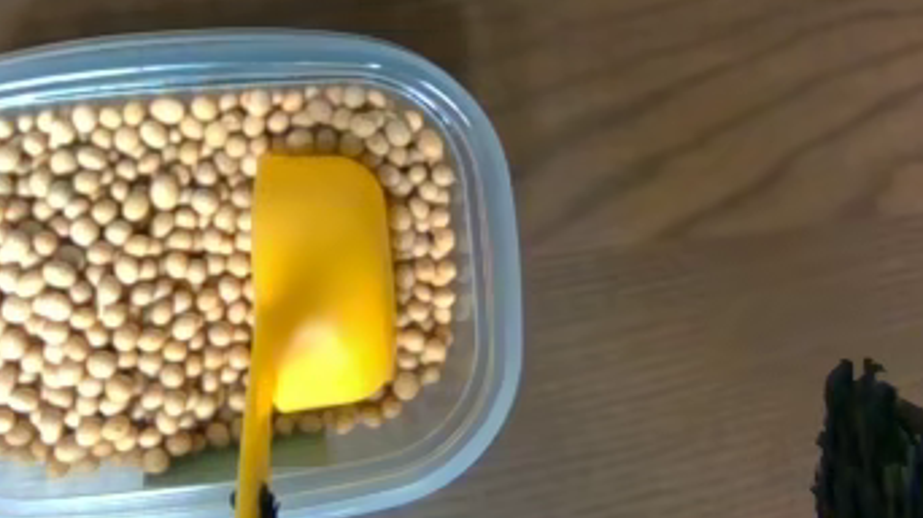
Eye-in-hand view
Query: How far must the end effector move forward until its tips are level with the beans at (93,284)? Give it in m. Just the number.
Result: 0.115
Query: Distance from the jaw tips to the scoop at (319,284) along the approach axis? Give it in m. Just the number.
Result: 0.106
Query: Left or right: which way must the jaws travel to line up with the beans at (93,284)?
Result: left
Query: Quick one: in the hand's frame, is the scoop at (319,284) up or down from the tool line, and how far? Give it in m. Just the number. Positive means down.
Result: 0.040
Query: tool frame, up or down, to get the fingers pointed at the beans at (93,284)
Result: down
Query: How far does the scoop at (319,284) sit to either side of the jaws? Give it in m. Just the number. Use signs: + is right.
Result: -0.008
